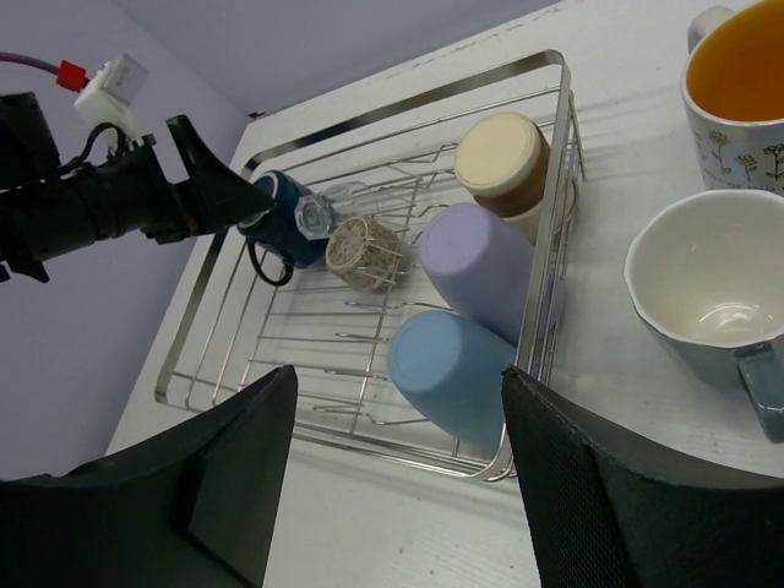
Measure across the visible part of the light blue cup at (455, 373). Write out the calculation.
Real span ≈ 6.2 cm
Edge pixels: (430, 419), (482, 327)
Span in pixels = √((482 − 430)² + (419 − 327)²) = 106 px
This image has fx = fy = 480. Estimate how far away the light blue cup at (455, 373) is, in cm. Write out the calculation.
Distance = focal length × real span ÷ span in pixels = 480 × 6.2 ÷ 106 = 28.1 cm
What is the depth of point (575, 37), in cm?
49.1
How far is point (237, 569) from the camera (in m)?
0.093
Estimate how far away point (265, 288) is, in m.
0.649
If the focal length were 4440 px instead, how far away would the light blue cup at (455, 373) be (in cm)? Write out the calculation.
Distance = focal length × real span ÷ span in pixels = 4440 × 6.2 ÷ 106 = 259.7 cm
